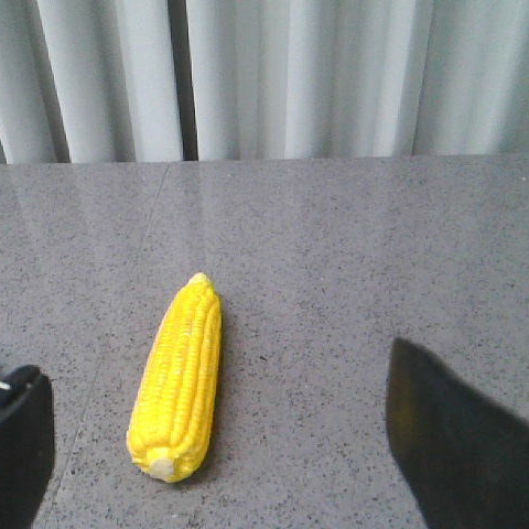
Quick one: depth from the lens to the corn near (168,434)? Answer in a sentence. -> The corn near (168,434) has a depth from the camera of 306 mm.
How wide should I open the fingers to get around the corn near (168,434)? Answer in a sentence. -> The corn near (168,434) measures 46 mm across.
